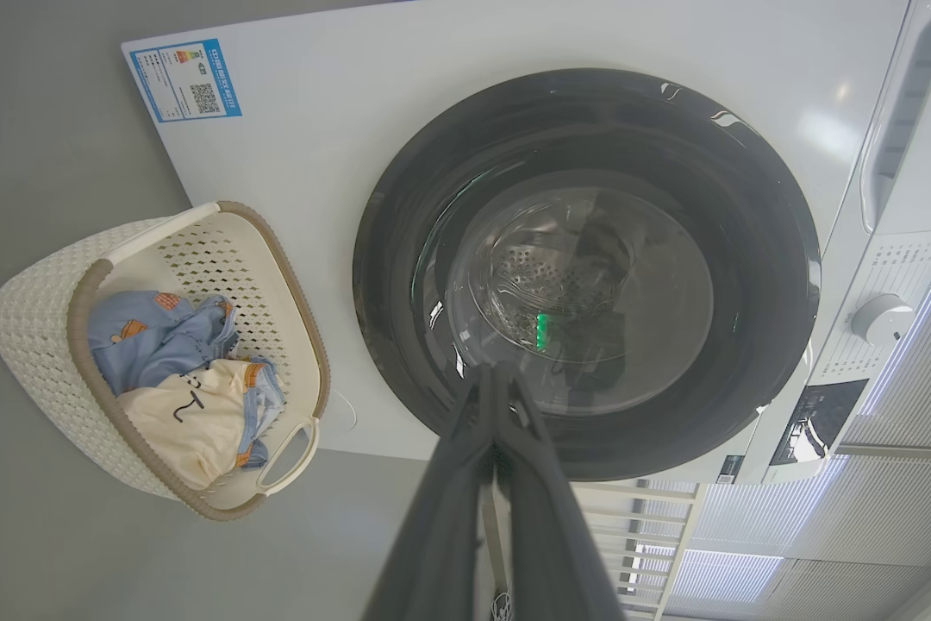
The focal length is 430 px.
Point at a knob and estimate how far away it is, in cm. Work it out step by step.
Position in the image: (880, 316)
Edge pixels: (864, 338), (903, 299)
Apparent size = √((903 - 864)² + (338 - 299)²) = 55 px
Physical size ≈ 5.1 cm
Depth = focal length × physical size / apparent size = 430 × 5.1 / 55 = 39.9 cm
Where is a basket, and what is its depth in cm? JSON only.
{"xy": [39, 302], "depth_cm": 28.8}
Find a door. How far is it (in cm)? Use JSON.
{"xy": [755, 260], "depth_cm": 39.0}
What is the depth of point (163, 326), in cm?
40.2
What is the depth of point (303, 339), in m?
0.510
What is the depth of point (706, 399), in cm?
47.0
